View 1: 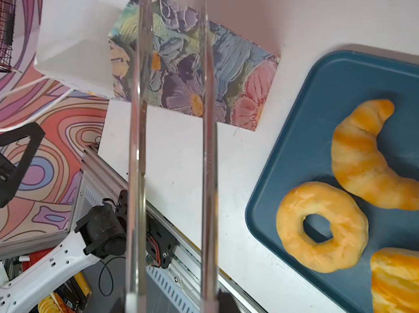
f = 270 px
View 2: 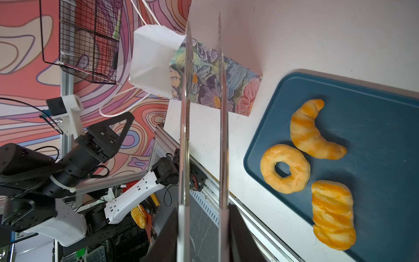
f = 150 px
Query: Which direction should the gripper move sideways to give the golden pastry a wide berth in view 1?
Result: left
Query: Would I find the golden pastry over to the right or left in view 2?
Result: right
